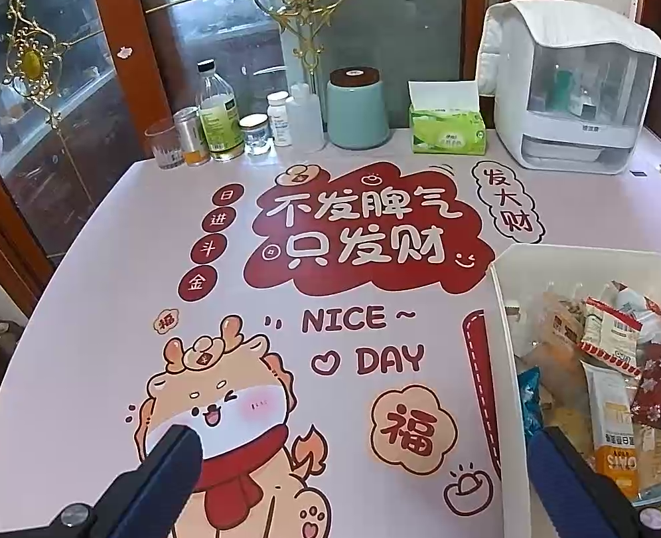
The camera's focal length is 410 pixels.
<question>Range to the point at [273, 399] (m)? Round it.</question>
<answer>approximately 0.39 metres</answer>
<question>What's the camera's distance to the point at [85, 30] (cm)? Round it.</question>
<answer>approximately 66 centimetres</answer>
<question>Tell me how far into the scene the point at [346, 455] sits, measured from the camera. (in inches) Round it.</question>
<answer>approximately 13 inches</answer>
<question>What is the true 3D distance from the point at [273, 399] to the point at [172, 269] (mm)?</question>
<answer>approximately 264 millimetres</answer>
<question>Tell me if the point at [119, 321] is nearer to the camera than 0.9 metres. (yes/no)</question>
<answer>yes</answer>
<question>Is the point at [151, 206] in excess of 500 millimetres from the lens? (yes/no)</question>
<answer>yes</answer>
